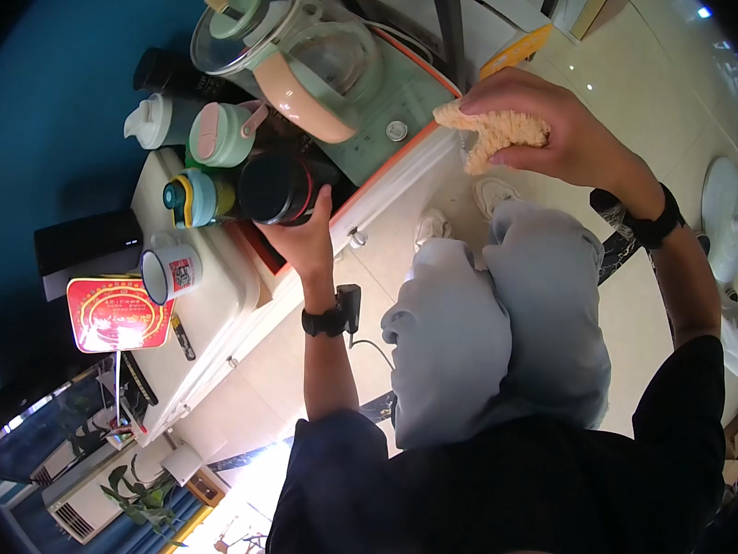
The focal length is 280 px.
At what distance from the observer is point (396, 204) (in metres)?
0.725

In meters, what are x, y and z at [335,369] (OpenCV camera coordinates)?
(-0.045, 0.122, 0.361)

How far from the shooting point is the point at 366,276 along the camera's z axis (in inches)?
31.26

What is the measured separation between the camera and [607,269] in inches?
23.01

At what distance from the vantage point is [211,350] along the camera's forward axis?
41.2cm

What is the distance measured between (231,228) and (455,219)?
53.4cm

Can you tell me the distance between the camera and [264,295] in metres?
0.482

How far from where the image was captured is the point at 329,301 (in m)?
0.357

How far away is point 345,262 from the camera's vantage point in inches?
32.04

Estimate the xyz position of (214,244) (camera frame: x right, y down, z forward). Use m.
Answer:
(-0.216, -0.045, 0.353)

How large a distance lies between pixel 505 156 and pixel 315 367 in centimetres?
32.8

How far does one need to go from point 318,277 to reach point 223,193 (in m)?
0.168

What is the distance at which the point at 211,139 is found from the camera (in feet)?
0.874

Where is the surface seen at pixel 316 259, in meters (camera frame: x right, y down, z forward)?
(-0.062, -0.021, 0.332)

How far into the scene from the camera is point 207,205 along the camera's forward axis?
29.3 cm
